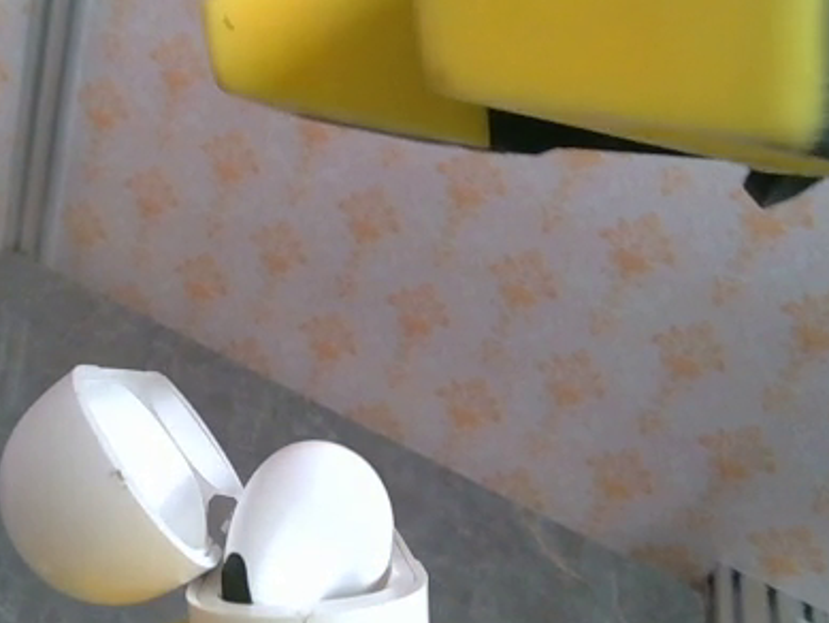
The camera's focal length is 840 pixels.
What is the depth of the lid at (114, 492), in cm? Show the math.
Actual span ≈ 1.9 cm
Opposite edges: (43, 397), (183, 583)
Span in the image = sqrt((183 - 43)^2 + (583 - 397)^2) = 233 px
Distance = focal length * actual span / span in the image = 840 * 1.9 / 233 = 6.8 cm
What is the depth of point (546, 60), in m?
0.08
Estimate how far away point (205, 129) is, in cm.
76.1
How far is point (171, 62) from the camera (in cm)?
75.3
